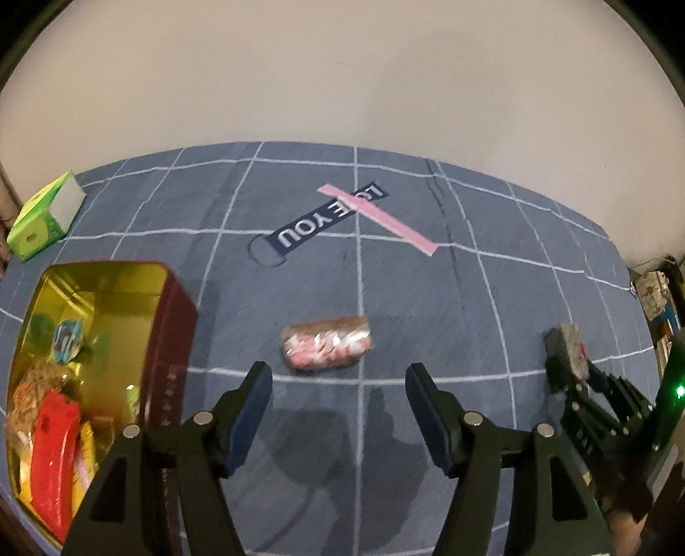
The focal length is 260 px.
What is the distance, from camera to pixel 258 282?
0.643ft

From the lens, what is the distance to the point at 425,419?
82 millimetres

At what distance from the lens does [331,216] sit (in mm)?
238

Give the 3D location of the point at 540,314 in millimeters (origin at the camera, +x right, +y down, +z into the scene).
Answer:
(203, 20, 206)

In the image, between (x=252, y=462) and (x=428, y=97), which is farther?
(x=428, y=97)

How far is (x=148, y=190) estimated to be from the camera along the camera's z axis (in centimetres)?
24.7

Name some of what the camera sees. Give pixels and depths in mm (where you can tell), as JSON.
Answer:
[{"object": "red packet", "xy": [56, 441]}, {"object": "pink strip", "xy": [379, 218], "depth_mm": 242}]

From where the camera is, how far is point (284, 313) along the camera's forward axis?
185mm

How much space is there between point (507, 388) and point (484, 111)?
1.098 feet

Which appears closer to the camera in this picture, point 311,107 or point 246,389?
point 246,389

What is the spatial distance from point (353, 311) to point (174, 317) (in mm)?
124

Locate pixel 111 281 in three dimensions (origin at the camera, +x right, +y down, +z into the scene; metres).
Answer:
(-0.186, -0.011, 0.157)

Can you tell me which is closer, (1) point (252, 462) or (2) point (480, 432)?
(2) point (480, 432)

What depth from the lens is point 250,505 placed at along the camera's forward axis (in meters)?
0.12

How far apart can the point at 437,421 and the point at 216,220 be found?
240 mm

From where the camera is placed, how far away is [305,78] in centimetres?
23.5

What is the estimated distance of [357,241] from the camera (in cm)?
22.4

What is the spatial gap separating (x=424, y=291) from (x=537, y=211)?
28.1 centimetres
